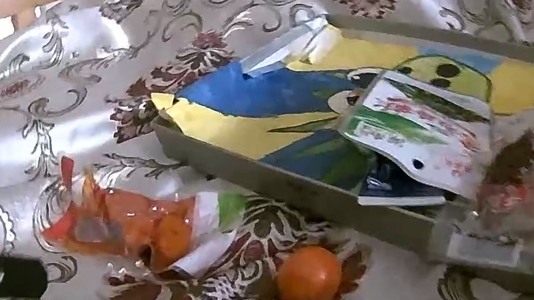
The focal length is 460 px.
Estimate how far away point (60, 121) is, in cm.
37.3
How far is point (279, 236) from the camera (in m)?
0.282
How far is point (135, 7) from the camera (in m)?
0.580
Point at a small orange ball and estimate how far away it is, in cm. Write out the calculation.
Pixel: (309, 276)
Endpoints: (276, 280), (341, 273)
Span in the image = √((341 - 276)² + (280 - 273)²) = 65 px
Actual span ≈ 3.4 cm
Depth = focal length · actual span / span in the image = 460 · 3.4 / 65 = 24.1 cm
